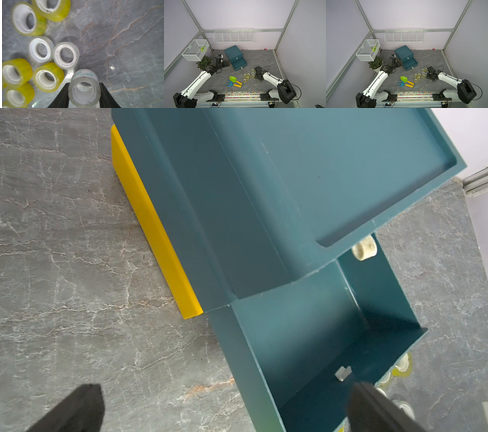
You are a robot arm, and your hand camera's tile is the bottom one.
how far sideways is the yellow block seen at (151, 221) from the tool tip
Use cm. Digits only. Positive means left.
=> 7.1
How far away along the pointing direction is the yellow block seen at (151, 221) from the gripper fingertips? Use cm. Digits only.
=> 19.0
